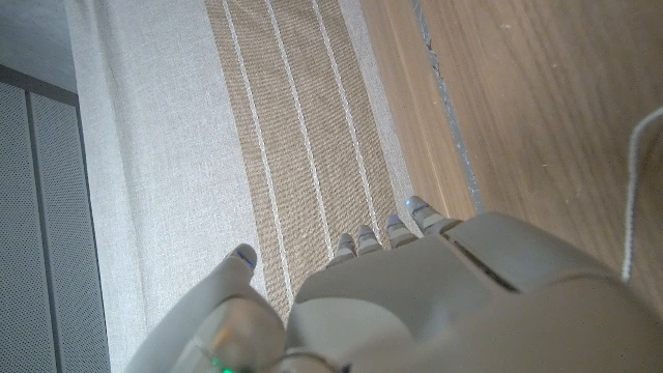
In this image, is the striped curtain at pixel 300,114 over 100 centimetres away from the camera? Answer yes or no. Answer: no
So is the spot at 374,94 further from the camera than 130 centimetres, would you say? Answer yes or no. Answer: no
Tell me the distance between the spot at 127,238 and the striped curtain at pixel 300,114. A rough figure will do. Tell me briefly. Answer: Somewhere around 53 centimetres.
